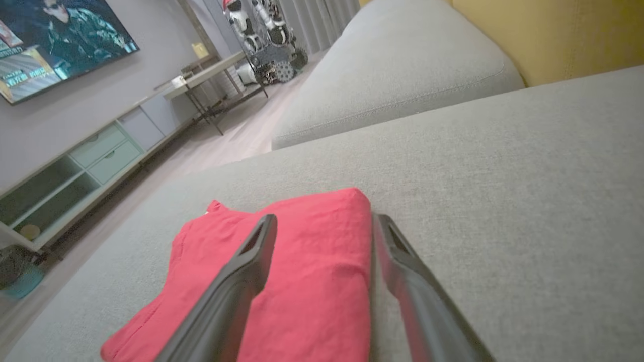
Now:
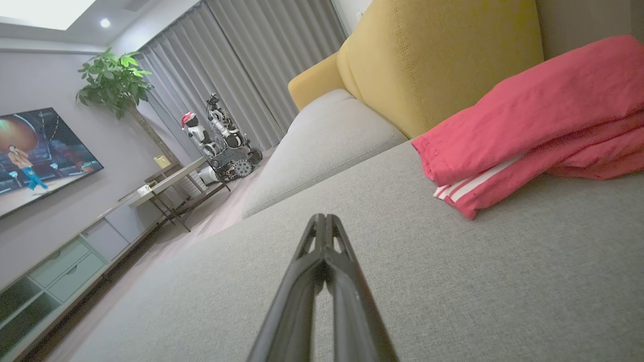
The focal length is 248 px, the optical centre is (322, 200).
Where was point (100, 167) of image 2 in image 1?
[136, 48]
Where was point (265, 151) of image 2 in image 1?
[312, 54]
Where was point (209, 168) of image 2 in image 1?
[248, 65]
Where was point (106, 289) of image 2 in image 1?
[143, 177]
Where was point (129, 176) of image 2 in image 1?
[166, 62]
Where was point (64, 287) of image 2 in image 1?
[103, 170]
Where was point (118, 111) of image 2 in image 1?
out of view
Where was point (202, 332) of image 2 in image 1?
hidden
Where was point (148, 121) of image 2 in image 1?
[188, 0]
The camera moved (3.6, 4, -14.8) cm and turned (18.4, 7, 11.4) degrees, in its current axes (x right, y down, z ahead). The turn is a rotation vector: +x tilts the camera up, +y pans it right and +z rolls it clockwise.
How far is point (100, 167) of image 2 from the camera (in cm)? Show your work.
Match in image 1: (136, 48)
Lens distortion: too large to triangulate
Depth ~ 245.1 cm
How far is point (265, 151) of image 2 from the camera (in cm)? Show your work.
Match in image 1: (312, 54)
Lens distortion: small
With the camera's turn undone = (312, 54) rotated by (-18.4, -7, -11.4) degrees = (266, 152)
Shift in x = 266 - 265 = 1 px, too small to triangulate
Depth ~ 389.2 cm
